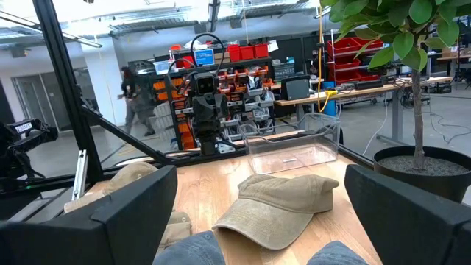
**Question:** Suppose a grasp at the current spot misses the grey hat seen at (335, 254). Seen from the camera, which side of the grey hat seen at (335, 254) did the empty grasp land on, right or left?
**Answer:** left

**Question:** If the robot must leave behind whichever item appears nearer the bottom of the photo, which of the tan hat seen at (275, 206) or the grey hat seen at (335, 254) does it take?
**Answer:** the tan hat

**Question:** Ranking the objects by how close they appear to the image's bottom edge, closest first, does the tan hat seen at (275, 206) rank above the grey hat seen at (335, 254)?
**Answer:** no

**Question:** If the camera turned toward the grey hat seen at (335, 254) and badly overshot, from which edge of the view would the grey hat seen at (335, 254) leave, right or left?
**Answer:** left

**Question:** Moving at the same steady speed straight from the camera, which could the gripper reach first, the grey hat seen at (335, 254) or the tan hat seen at (275, 206)?
**Answer:** the grey hat

